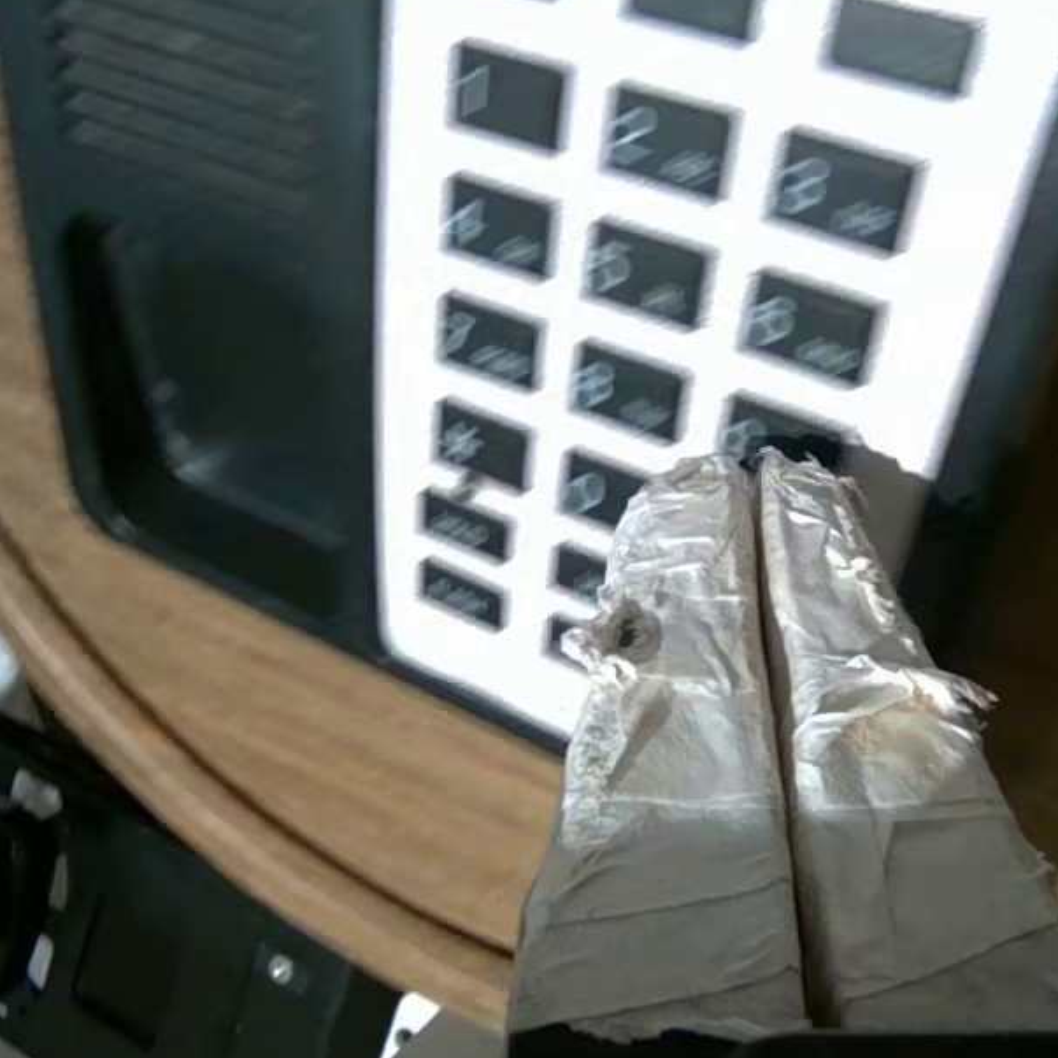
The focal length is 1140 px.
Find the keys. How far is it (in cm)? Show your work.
Pixel: (646, 257)
Edge pixels: (586, 255), (700, 292)
Span in the image = sqrt((700 - 586)^2 + (292 - 255)^2) = 120 px
Physical span: about 1.5 cm
Depth = focal length * physical span / span in the image = 1140 * 1.5 / 120 = 14.2 cm
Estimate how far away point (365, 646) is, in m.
0.186
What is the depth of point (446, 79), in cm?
13.4
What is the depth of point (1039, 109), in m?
0.107
